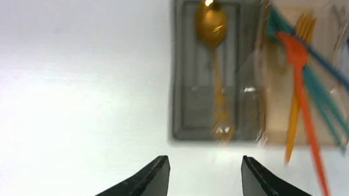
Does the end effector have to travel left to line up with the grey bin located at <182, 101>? yes
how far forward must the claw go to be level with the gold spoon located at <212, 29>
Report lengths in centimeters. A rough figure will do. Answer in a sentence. Moving straight along its axis, the tool tip reaches the level of the gold spoon located at <212, 29> after 16 cm.
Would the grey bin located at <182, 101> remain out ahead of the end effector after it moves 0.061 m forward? yes
